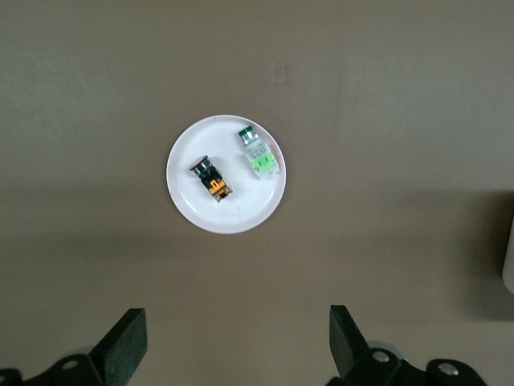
Straight-line distance, gripper fingertips to the green component at pixel (263, 162) in centimetres?
Answer:
I'd put it at 33.2 cm.
